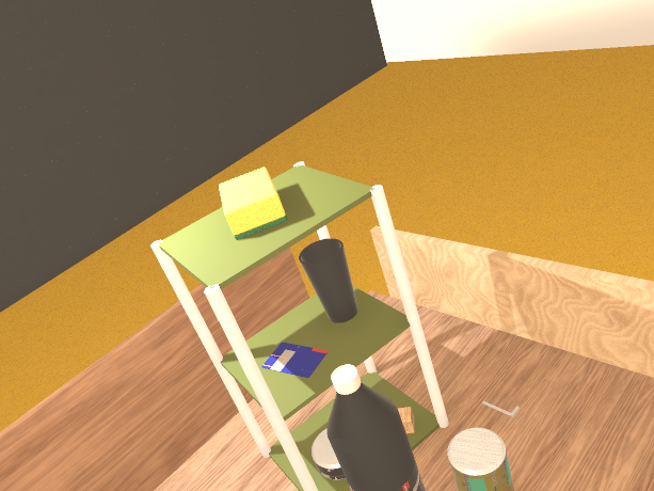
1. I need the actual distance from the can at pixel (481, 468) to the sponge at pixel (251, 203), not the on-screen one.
~0.433 m.
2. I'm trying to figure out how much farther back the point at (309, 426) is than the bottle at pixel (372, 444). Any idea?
~0.365 m.
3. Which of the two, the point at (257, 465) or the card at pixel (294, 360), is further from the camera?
The point at (257, 465).
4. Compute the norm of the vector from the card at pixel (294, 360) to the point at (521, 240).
~2.186 m.
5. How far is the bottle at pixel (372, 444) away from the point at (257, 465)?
~0.404 m.
